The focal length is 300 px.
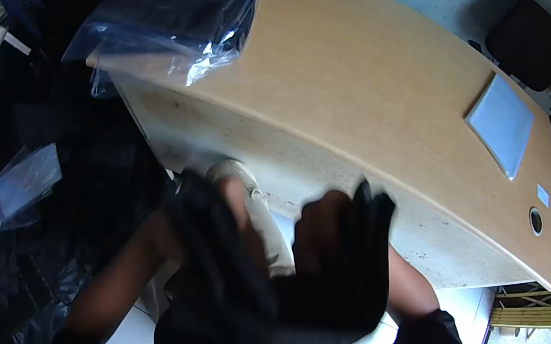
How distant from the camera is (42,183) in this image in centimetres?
82.8

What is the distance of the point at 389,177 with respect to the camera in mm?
468

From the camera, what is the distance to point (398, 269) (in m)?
0.329

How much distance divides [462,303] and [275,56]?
1.467 meters

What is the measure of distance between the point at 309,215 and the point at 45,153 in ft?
3.629

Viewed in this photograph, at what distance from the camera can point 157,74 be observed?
1.558 ft

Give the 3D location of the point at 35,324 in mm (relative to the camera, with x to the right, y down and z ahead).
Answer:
(-880, 538, 707)

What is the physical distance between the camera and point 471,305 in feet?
3.905

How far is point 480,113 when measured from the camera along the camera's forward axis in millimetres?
562

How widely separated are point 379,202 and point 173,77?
421 millimetres

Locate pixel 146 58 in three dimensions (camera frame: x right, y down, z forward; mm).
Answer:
(-221, -211, 466)

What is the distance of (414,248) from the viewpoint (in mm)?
752

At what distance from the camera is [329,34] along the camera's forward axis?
57.5 cm

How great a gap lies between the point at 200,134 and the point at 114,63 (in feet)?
0.906

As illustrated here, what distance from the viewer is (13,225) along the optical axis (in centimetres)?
76.0

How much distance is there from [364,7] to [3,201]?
136.6 centimetres

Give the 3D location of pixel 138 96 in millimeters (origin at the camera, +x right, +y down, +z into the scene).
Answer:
(-295, -175, 590)
